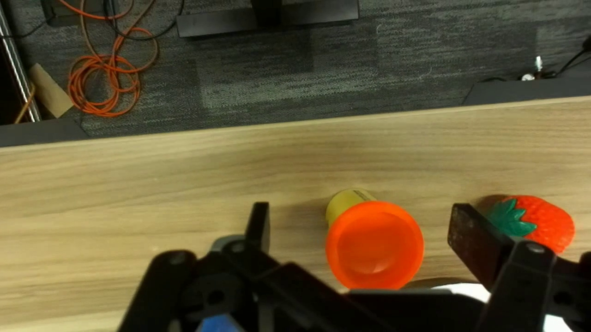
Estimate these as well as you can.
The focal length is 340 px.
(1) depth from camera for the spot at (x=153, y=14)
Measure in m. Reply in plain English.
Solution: The depth is 1.21 m.
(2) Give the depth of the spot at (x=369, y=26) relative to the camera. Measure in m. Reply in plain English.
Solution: It's 1.25 m away.
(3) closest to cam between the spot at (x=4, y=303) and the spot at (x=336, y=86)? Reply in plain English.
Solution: The spot at (x=4, y=303).
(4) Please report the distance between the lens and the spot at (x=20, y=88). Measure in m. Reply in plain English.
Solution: I'd say 1.14 m.
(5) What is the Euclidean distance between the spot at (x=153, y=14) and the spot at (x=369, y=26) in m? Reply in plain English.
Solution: Looks like 0.78 m.
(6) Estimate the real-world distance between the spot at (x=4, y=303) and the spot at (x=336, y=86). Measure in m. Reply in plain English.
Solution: Around 1.19 m.
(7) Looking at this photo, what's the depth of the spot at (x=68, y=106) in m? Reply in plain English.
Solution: About 1.25 m from the camera.
